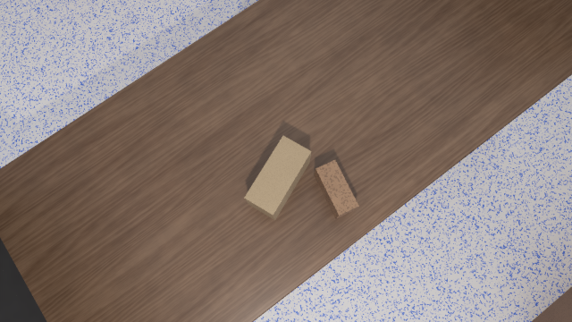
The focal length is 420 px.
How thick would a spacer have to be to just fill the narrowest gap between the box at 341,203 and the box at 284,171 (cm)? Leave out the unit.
2.2

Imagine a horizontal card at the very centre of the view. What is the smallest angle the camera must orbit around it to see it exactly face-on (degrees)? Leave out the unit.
14

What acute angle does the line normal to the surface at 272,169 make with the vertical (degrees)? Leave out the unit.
0

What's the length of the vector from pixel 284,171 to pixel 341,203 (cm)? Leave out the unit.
13.1

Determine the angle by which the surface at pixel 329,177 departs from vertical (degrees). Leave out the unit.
90

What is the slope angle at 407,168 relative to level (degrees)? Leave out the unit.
0

